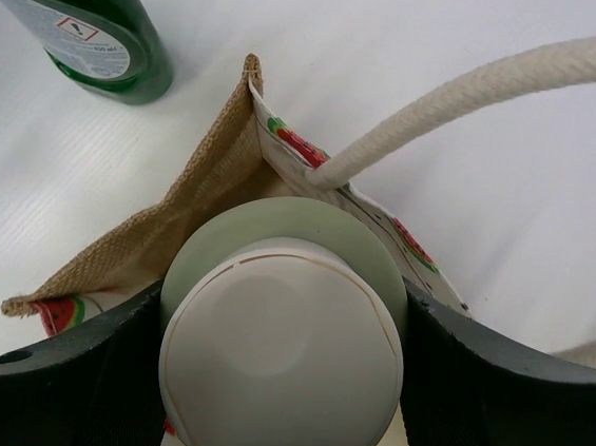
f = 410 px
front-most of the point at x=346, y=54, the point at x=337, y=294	The point at x=337, y=294.
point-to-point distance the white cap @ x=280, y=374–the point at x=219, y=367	1.2 cm.
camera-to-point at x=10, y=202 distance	30.3 cm.
